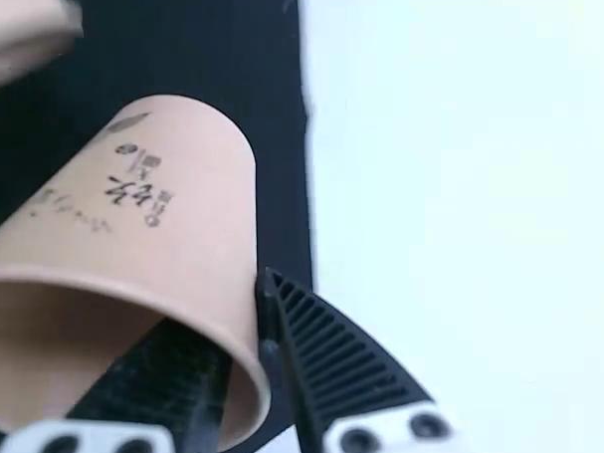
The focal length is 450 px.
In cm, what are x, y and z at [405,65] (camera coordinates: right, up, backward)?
(9.7, 15.1, -42.5)

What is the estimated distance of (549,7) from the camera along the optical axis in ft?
1.310

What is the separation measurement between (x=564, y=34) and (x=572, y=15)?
17 millimetres

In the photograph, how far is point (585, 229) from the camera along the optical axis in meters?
0.408

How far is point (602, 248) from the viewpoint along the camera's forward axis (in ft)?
1.334

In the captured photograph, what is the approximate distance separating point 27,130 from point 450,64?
0.350 m

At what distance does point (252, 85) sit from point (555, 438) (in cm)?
42.2

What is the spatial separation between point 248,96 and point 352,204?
0.144m

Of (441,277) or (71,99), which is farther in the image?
(441,277)

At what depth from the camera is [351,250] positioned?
44.5cm

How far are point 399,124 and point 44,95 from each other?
302mm

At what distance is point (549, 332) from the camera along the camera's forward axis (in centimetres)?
41.9

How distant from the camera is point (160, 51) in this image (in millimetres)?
298

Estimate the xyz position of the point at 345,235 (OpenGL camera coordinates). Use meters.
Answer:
(0.043, -0.009, -0.445)

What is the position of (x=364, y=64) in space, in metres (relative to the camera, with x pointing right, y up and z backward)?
(0.060, 0.155, -0.432)

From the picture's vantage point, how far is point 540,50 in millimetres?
403

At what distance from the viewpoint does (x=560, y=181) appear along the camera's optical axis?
40.9 cm

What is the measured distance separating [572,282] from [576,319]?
0.034 metres

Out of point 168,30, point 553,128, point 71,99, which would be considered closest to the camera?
point 71,99

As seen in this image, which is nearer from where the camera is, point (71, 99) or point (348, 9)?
point (71, 99)

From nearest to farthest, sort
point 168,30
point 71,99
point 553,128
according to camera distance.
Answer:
point 71,99 < point 168,30 < point 553,128

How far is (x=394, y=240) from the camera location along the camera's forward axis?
436 mm

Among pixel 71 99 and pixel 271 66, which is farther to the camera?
pixel 271 66
